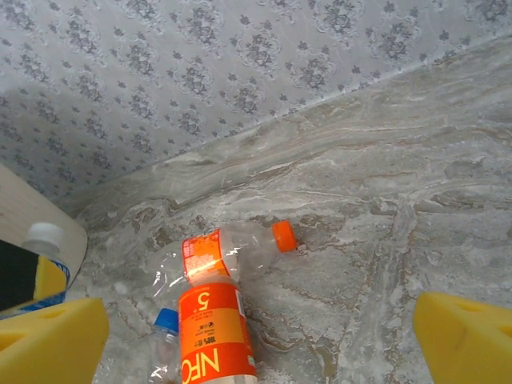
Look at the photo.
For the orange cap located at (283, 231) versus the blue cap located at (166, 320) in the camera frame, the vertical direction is up.
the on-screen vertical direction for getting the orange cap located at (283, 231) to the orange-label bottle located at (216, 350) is down
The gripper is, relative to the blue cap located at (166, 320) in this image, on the right.
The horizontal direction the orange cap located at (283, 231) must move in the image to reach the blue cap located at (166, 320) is left.
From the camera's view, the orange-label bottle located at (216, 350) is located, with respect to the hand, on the left.
